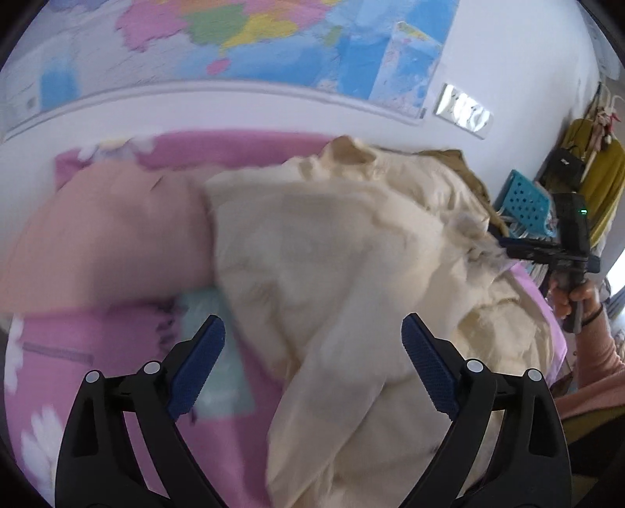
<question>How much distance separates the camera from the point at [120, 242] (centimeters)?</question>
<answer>17.2 centimeters</answer>
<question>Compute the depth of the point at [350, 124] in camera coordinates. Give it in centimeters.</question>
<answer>41.3 centimeters</answer>
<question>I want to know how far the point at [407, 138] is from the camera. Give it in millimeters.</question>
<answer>474 millimeters</answer>
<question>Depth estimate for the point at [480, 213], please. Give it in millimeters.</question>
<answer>377 millimeters</answer>
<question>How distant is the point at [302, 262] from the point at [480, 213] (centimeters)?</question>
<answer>37.5 centimeters</answer>
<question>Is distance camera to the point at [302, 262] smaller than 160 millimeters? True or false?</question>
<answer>False</answer>
